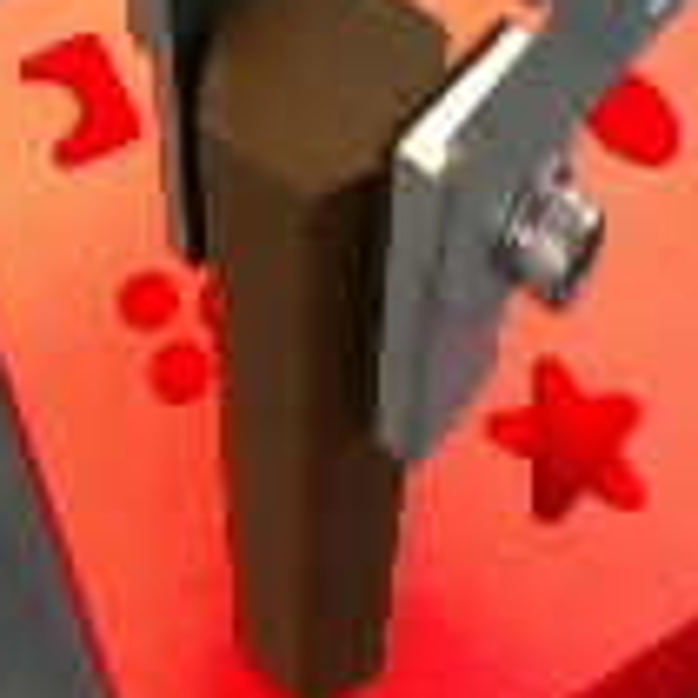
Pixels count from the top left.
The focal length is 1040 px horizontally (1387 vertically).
Of the point at (342, 56) and the point at (116, 355), the one nearer the lens is the point at (342, 56).
The image puts the point at (594, 169) at a depth of 11.6 inches.
In camera coordinates, the point at (249, 122) has a depth of 5.0 inches.
